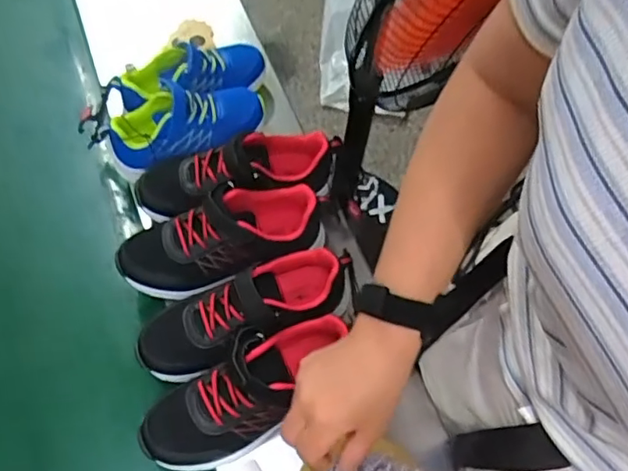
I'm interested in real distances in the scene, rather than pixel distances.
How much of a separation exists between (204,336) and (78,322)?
0.823 feet

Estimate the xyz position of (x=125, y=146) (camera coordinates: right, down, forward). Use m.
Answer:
(-0.232, -0.107, 0.686)

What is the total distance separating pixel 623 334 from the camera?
0.728 feet

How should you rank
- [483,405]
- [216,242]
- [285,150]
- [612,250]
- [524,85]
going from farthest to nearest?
[285,150]
[216,242]
[483,405]
[524,85]
[612,250]

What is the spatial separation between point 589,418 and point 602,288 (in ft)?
0.457

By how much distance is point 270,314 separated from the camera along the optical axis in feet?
1.818

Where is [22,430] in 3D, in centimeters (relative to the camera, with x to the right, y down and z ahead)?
(-37.1, 24.6, 65.3)

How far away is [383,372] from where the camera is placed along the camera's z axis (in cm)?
40.9

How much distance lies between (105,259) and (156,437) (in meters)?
0.307

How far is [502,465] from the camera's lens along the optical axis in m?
0.406

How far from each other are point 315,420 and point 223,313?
20.7 centimetres

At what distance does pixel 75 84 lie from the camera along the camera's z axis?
86.4cm

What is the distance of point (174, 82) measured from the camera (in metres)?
0.705

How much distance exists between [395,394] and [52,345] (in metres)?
0.499

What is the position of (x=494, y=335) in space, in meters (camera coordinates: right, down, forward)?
(0.139, 0.081, 0.457)

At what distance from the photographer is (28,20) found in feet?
3.441

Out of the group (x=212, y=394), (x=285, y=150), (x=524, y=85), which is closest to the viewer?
(x=524, y=85)

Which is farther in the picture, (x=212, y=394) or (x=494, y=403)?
(x=212, y=394)

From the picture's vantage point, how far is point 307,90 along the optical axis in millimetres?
1690

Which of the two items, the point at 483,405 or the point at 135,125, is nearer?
the point at 483,405

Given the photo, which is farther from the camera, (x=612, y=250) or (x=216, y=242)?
(x=216, y=242)

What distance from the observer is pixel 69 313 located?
0.715 meters

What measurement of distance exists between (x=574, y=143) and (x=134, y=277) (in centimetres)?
49.3
